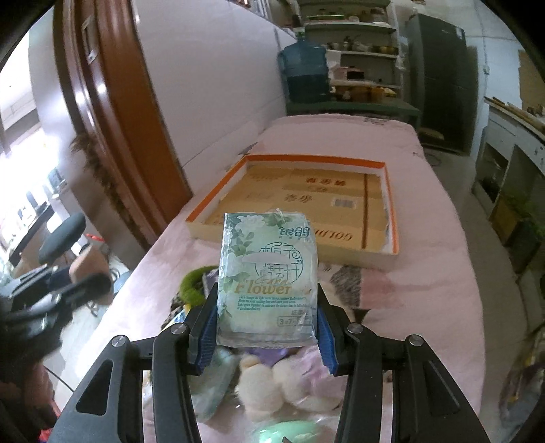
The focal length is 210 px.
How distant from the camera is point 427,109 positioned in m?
1.353

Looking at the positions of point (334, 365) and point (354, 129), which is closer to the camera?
point (334, 365)

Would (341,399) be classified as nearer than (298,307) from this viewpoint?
No

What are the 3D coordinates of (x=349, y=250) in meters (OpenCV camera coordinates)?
(0.091, 0.019, 0.224)

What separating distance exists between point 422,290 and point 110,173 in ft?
1.855

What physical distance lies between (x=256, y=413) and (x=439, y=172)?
6.414ft

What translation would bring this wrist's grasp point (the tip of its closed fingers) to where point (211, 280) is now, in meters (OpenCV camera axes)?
(-0.064, 0.014, 0.090)

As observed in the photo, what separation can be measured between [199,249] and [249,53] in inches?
30.20

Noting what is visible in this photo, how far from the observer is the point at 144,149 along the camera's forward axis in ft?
0.999

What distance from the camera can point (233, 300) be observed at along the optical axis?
98 millimetres

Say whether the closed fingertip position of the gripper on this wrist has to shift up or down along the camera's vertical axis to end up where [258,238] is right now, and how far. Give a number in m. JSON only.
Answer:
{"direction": "up", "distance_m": 0.034}

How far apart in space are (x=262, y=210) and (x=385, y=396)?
0.306m

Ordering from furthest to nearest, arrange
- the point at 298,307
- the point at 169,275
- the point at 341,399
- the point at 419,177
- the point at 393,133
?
the point at 393,133 → the point at 419,177 → the point at 169,275 → the point at 341,399 → the point at 298,307

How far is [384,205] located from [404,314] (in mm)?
180

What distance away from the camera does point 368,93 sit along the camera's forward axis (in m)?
0.907

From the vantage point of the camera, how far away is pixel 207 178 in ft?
1.593

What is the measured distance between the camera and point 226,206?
0.369 meters

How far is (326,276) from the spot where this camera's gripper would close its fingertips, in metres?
0.128

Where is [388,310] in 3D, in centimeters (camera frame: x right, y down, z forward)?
(12.9, 8.3, 19.0)

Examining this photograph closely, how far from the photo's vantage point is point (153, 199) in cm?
35.3

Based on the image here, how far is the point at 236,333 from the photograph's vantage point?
0.301ft

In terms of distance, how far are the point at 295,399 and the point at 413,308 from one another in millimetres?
157

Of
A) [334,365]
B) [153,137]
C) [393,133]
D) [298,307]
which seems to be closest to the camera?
[334,365]

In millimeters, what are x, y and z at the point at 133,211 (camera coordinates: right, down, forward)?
(-305, -49, 402)

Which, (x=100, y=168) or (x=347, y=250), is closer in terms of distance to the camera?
(x=347, y=250)

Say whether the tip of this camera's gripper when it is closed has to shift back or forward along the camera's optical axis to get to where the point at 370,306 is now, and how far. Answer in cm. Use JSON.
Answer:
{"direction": "forward", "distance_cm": 7.1}

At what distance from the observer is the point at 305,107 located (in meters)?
1.058
